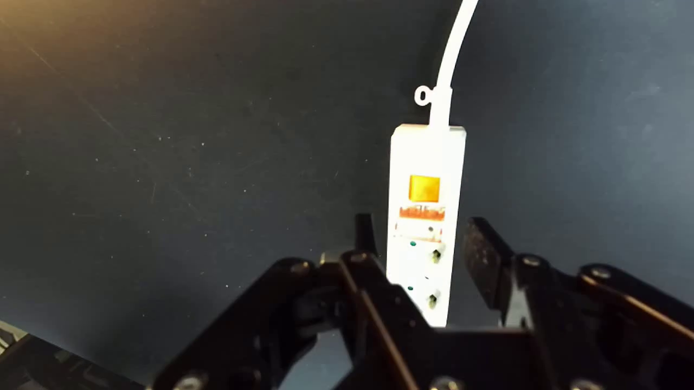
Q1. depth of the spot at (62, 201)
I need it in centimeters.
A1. 44.9

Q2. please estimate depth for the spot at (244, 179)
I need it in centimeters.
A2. 37.4

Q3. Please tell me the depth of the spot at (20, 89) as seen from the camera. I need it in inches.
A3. 16.0

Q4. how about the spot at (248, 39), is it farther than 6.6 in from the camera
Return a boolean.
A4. True

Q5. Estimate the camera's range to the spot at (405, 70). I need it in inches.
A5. 11.8

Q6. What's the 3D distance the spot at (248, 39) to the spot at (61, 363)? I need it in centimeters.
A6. 80.7

